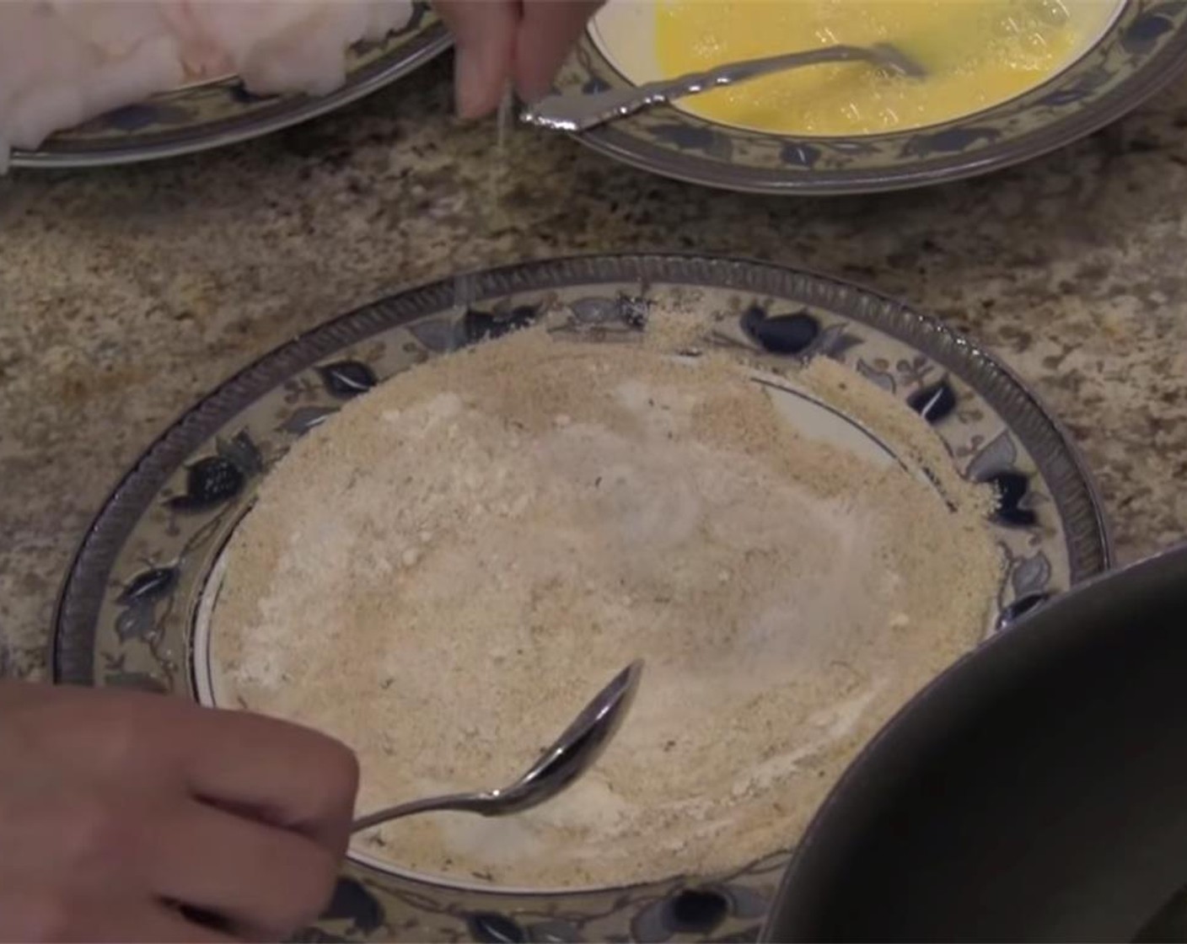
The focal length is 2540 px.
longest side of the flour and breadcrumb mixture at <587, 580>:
0.23 m
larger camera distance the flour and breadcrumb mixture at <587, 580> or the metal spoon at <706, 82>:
the metal spoon
